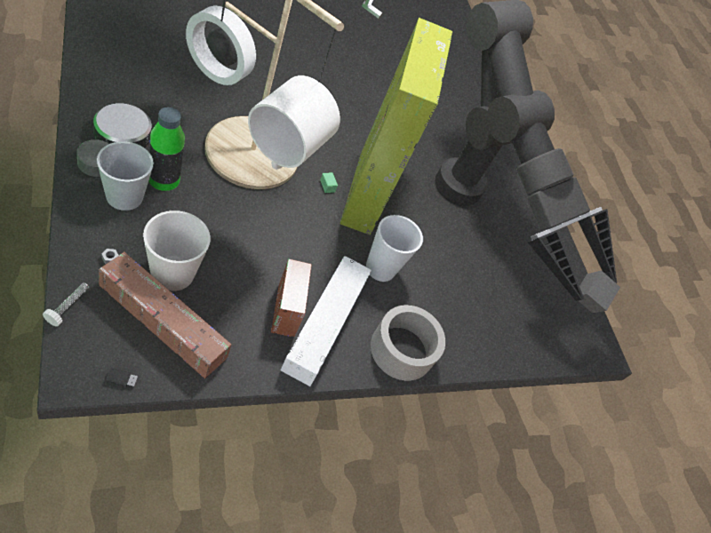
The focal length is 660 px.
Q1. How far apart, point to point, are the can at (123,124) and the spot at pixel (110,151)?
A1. 9.5 cm

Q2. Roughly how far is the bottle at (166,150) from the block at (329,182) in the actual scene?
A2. 27.5 cm

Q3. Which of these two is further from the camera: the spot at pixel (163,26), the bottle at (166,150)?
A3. The spot at pixel (163,26)

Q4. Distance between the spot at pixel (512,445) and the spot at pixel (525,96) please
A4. 111.1 cm

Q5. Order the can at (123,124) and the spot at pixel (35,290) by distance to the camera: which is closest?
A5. The can at (123,124)

